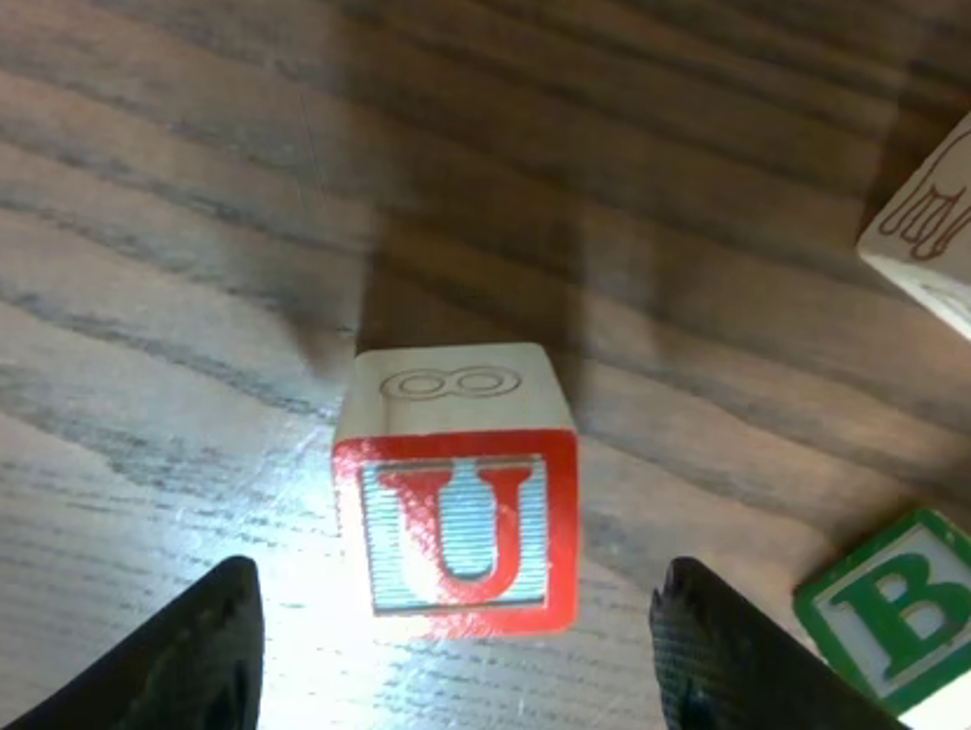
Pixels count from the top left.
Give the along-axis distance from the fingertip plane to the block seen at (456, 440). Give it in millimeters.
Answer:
5 millimeters
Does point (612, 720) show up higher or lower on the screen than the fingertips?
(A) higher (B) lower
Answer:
(B) lower
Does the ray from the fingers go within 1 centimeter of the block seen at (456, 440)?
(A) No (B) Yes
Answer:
(A) No
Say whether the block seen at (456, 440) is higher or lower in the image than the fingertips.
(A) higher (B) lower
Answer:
(A) higher
